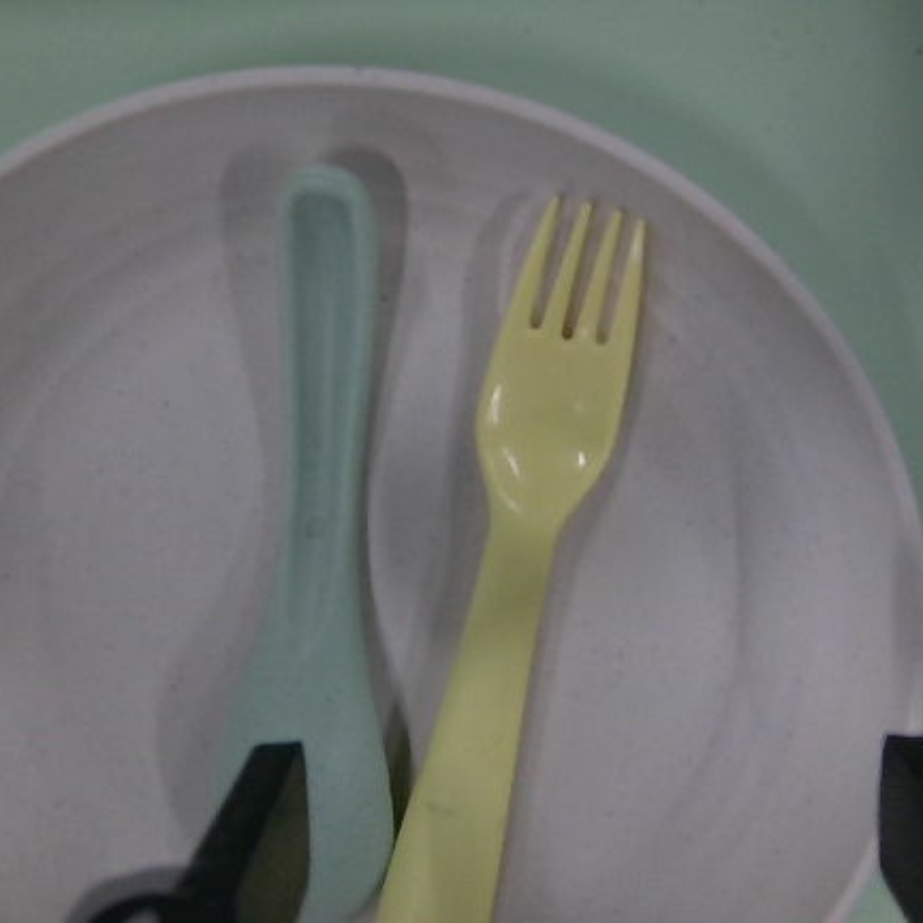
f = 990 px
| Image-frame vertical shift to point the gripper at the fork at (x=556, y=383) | up |
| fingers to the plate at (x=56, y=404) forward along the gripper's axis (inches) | 1.1 |
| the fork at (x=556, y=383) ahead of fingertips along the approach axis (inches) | 0.9 |
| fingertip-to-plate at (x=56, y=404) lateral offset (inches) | left: 3.8 |
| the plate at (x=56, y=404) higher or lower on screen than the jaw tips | higher |
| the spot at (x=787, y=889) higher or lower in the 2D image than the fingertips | lower |
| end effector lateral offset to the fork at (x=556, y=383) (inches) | left: 0.2 |
